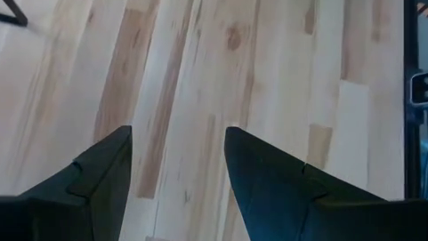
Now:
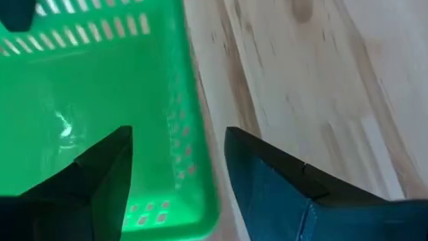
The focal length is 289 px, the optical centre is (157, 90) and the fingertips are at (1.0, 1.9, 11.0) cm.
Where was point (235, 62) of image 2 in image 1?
[178, 50]
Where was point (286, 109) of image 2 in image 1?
[195, 97]
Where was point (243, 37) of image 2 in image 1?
[192, 37]
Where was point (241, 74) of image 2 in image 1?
[179, 61]
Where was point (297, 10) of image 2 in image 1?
[231, 40]
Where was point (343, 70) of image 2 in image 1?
[236, 90]
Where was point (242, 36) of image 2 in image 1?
[192, 36]
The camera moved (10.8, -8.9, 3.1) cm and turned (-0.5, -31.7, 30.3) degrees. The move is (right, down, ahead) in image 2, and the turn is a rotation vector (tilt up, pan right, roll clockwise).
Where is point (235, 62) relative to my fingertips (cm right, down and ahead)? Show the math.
In image 1: (178, 50)
Lens distortion: small
Corrected for the turn = (178, 50) rotated by (0.5, 31.7, -30.3) degrees = (324, -14)
Disparity in x = 324 - 235 = 89 px
Pixels from centre = 324 - 157 = 167 px
Depth = (focal length * move right - pixels from centre * move ahead) / disparity = (289 * 10.8 - 167 * 3.1) / 89 = (3121.2 - 517.7) / 89 = 2603.5 / 89 = 29.3 cm
Right of the camera = (x - centre x) * depth / focal length = (235 - 157) * 29.3 / 289 = 7.9 cm
Down from the camera = (y - centre y) * depth / focal length = (62 - 90) * 29.3 / 289 = -2.8 cm
From the fingertips = (right, down, depth) - fingertips = (7.9, -2.8, 29.3) - (1.0, 1.9, 11.0) = (6.9, -4.7, 18.3) cm
Would the fingertips close on that exact spot? no
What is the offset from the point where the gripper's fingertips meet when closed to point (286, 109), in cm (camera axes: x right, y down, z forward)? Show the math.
In image 1: (195, 97)
Lens distortion: small
Corrected for the turn = (195, 97) rotated by (0.5, 31.7, -30.3) degrees = (380, 20)
Disparity in x = 380 - 286 = 94 px
Pixels from centre = 380 - 157 = 223 px
Depth = (focal length * move right - pixels from centre * move ahead) / disparity = (289 * 10.8 - 223 * 3.1) / 94 = (3121.2 - 691.3) / 94 = 2429.9 / 94 = 25.9 cm
Right of the camera = (x - centre x) * depth / focal length = (286 - 157) * 25.9 / 289 = 11.6 cm
Down from the camera = (y - centre y) * depth / focal length = (109 - 90) * 25.9 / 289 = 1.7 cm
From the fingertips = (right, down, depth) - fingertips = (11.6, 1.7, 25.9) - (1.0, 1.9, 11.0) = (10.6, -0.2, 14.9) cm
Would the fingertips close on that exact spot? no
